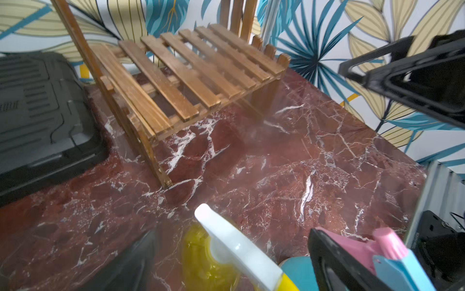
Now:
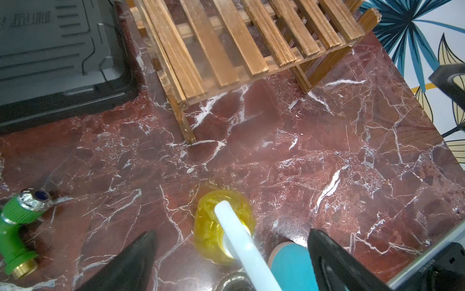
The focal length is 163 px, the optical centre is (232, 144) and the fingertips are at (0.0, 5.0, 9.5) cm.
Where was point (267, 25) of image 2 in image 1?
[214, 75]
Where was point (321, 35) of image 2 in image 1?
[255, 75]
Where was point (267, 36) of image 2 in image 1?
[215, 81]
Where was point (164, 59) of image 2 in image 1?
[132, 109]
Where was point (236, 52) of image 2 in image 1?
[193, 95]
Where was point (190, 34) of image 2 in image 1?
[153, 89]
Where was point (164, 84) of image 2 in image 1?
[134, 123]
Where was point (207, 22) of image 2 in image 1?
[166, 80]
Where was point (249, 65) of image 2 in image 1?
[205, 101]
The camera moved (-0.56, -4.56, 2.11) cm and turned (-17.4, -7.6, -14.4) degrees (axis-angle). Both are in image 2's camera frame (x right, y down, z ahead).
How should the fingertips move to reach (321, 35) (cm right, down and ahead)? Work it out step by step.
Same point in image 1: (255, 75)
Lens distortion: small
With the camera's turn undone = (255, 75) rotated by (17.4, 7.6, 14.4) degrees = (313, 15)
Shift in y = 15 - 35 = -20 px
Pixels from centre = 15 - 144 = -129 px
Depth = (focal length * move down - pixels from centre * move ahead) / shift = (163 * (-4.56) - (-129) * 2.11) / (-20) = (-743.28 - (-272.19)) / (-20) = -471.09 / (-20) = 23.6 cm
Right of the camera: about 13.0 cm
Down from the camera: about -14.8 cm
From the fingertips = (right, down, depth) - fingertips = (13.0, -14.8, 23.6) - (0.0, 5.0, 9.5) = (13.0, -19.8, 14.1) cm
Between the fingers? no
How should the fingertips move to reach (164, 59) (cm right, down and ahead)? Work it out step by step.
Same point in image 1: (132, 109)
Lens distortion: small, but non-square pixels can throw off triangulation
Depth by eye: about 17.7 cm
Right of the camera: about -7.4 cm
Down from the camera: about -8.7 cm
From the fingertips = (right, down, depth) - fingertips = (-7.4, -8.7, 17.7) - (0.0, 5.0, 9.5) = (-7.4, -13.7, 8.2) cm
Between the fingers? no
